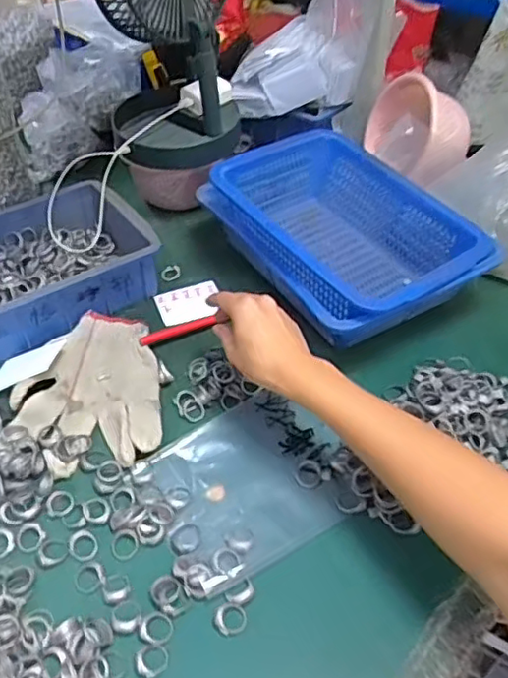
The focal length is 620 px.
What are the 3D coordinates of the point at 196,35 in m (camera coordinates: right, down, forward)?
(-0.066, -0.340, 0.698)

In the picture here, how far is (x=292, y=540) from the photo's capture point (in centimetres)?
50.0

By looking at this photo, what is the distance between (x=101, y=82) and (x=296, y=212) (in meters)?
0.437

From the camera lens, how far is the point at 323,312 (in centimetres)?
60.1

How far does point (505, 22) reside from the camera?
2064 millimetres

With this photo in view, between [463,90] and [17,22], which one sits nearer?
[17,22]

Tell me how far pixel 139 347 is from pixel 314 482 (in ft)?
0.770

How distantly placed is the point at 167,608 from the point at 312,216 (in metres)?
0.476

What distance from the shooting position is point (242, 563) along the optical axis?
1.580ft

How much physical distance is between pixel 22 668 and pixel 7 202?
54.8cm

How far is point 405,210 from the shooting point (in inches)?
28.59

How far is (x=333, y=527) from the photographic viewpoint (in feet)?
1.668

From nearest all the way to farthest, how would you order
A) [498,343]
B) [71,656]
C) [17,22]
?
[71,656], [498,343], [17,22]

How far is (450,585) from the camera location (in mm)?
468

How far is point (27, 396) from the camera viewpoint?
1.936 ft

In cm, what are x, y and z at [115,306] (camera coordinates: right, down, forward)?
(-15.5, -3.6, 68.9)

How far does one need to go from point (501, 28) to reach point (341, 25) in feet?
4.978

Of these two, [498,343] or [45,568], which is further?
[498,343]

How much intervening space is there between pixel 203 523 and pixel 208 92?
49.9 cm

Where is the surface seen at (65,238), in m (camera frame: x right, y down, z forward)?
(-0.238, -0.126, 0.776)

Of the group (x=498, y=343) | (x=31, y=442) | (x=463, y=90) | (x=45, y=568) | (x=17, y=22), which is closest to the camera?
(x=45, y=568)

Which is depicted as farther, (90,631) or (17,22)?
(17,22)

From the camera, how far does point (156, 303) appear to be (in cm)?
71.0
